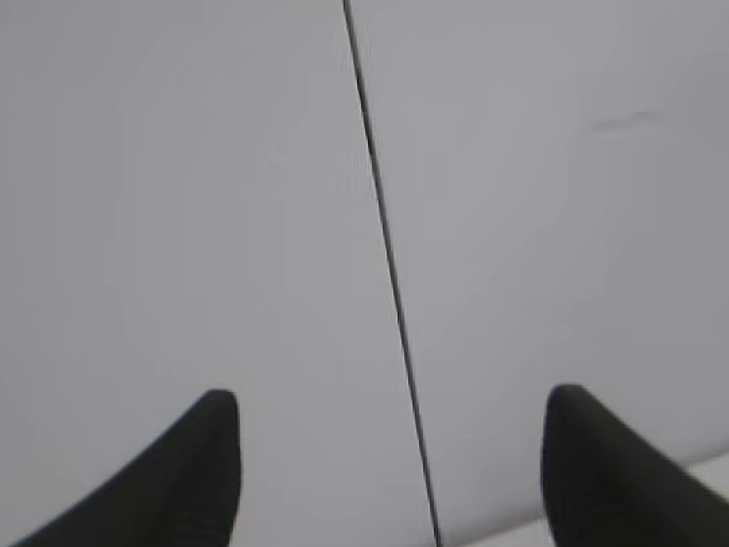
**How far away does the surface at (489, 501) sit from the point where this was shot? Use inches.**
16.0 inches

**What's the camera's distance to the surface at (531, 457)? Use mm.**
408 millimetres

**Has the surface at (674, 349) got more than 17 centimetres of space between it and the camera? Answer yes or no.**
yes

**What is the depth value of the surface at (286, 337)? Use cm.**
36.4 centimetres

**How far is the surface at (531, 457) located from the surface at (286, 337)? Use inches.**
6.6 inches

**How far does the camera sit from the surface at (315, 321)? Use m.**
0.366 metres

